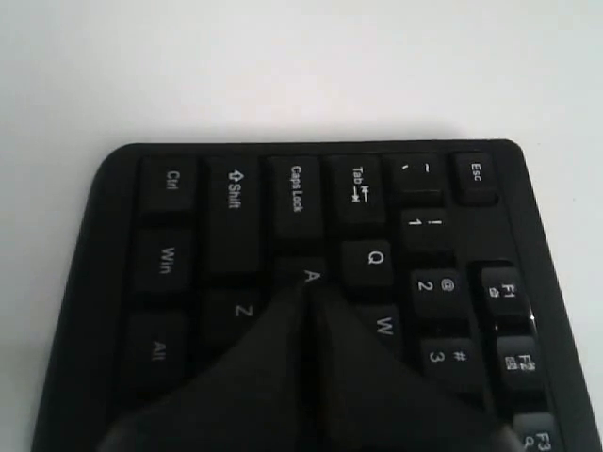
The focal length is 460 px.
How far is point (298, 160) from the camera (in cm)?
14.4
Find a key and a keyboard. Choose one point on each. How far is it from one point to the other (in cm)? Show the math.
Key: at (164, 256), depth ≈ 12.9 cm
Keyboard: at (426, 231), depth ≈ 13.7 cm
Offset in the image plane ≈ 7.5 cm
Depth offset = 13.7 − 12.9 = 0.8 cm
Distance = √(offset in the image plane² + depth offset²) = √(7.5² + 0.8²) = 7.5 cm
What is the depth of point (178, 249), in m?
0.130
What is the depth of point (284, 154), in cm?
14.8
